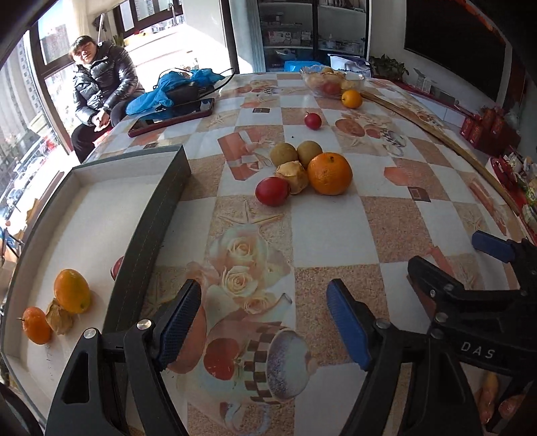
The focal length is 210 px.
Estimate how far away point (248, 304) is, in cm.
12.3
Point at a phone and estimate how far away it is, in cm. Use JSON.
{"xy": [155, 120], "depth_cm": 29.4}
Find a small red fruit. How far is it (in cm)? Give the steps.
Pixel: (273, 189)
Edge pixels: (257, 185), (286, 197)
Apparent size = sqrt((286 - 257)**2 + (197 - 185)**2) = 31 px
Actual size ~ 2.4 cm
Distance = focal length * actual size / apparent size = 210 * 2.4 / 31 = 16.3 cm
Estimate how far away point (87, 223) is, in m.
0.171
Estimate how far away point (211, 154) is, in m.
0.218
